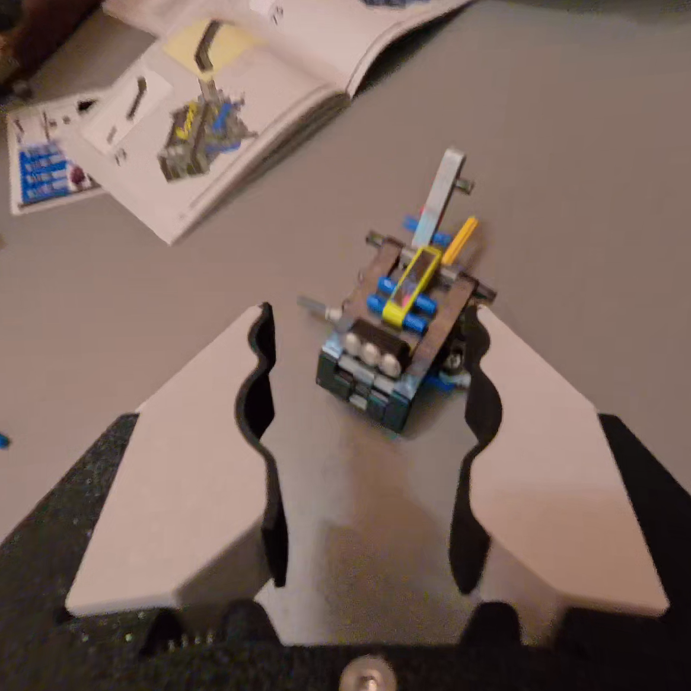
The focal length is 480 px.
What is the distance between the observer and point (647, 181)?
24.2 cm

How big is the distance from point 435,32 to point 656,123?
144 millimetres

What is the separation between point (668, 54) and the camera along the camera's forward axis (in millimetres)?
278

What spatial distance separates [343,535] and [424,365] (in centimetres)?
7.5

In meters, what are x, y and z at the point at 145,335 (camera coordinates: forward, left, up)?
(0.230, 0.093, 0.004)

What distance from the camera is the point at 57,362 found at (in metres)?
0.228

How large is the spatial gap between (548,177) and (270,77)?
6.38 inches

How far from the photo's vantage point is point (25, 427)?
21.6cm

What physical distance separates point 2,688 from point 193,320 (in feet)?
0.611

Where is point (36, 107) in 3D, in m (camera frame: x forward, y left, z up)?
(0.300, 0.182, 0.141)

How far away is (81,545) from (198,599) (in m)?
0.020

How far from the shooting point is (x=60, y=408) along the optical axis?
8.58 inches

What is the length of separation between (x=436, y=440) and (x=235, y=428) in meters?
0.125

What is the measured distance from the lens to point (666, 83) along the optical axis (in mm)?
269

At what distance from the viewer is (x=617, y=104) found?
26.6 centimetres

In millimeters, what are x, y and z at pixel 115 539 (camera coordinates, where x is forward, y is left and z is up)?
(70, 33, -28)

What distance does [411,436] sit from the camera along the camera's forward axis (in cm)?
19.8

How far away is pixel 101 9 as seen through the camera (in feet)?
1.103
